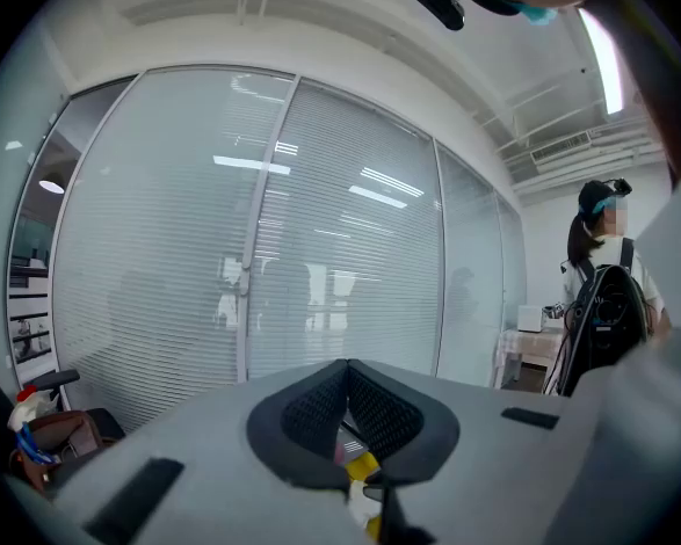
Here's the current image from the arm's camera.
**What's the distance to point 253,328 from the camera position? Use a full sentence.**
From the lens, point 253,328 is about 593 mm away.

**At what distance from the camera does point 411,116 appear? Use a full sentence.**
Measured from the camera, point 411,116 is 1006 mm away.

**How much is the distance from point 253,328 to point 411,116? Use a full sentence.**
Going straight from point 253,328 to point 411,116 covers 1682 mm.

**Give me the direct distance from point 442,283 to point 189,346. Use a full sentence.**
Point 442,283 and point 189,346 are 1261 mm apart.

